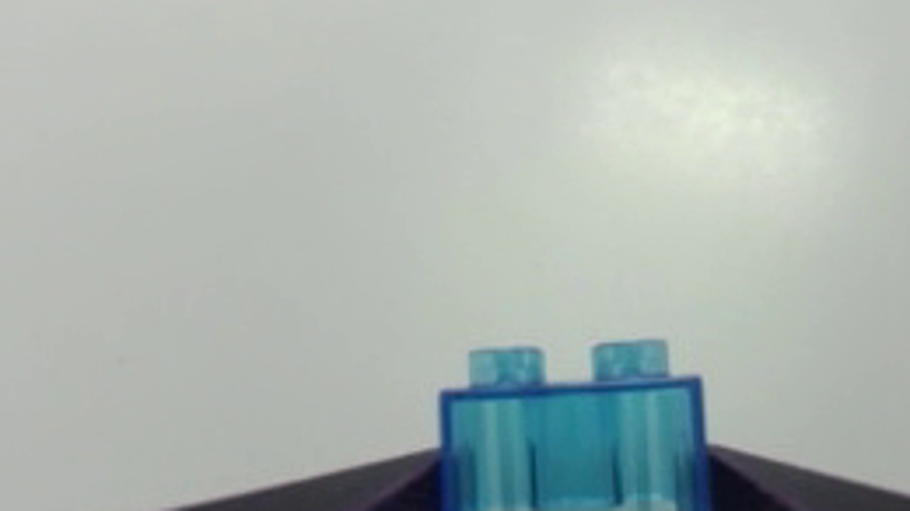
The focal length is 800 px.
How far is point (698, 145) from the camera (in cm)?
17.1
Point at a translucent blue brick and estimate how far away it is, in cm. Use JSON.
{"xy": [575, 463], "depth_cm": 8.8}
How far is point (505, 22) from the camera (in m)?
0.19
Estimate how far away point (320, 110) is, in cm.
17.9
